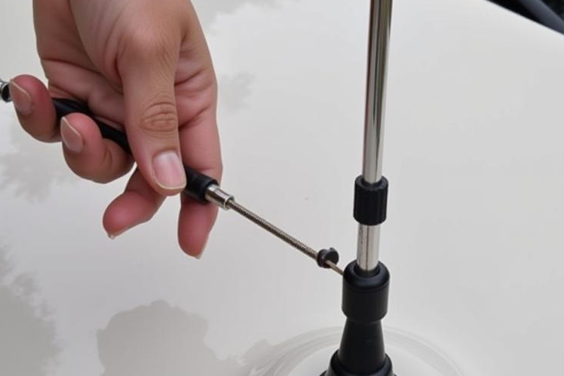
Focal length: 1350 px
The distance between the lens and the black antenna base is 28 inches.
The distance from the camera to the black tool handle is 32 inches.
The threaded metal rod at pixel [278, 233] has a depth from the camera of 28 inches.
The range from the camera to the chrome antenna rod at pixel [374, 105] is 26 inches.
